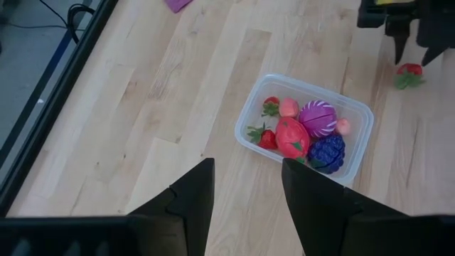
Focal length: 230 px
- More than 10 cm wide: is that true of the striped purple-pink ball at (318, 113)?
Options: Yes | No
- No
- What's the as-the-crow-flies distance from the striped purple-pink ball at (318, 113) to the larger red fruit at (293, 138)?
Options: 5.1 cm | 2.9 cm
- 5.1 cm
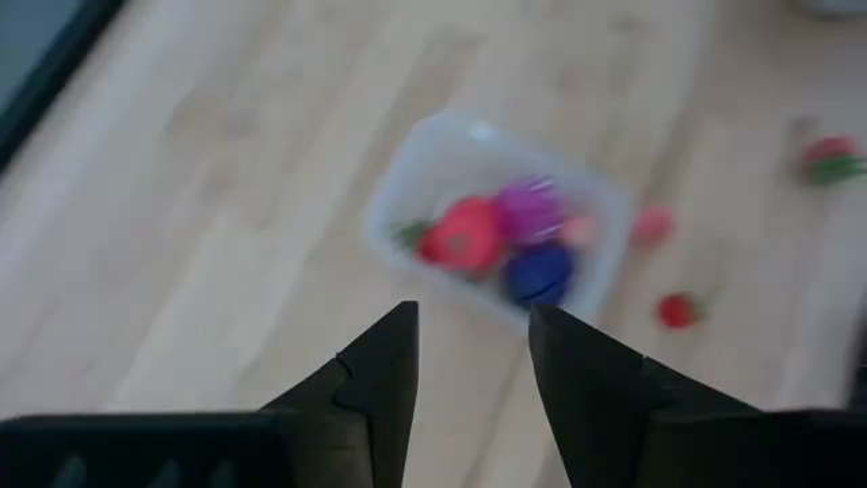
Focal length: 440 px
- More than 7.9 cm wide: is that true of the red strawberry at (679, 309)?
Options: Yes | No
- No
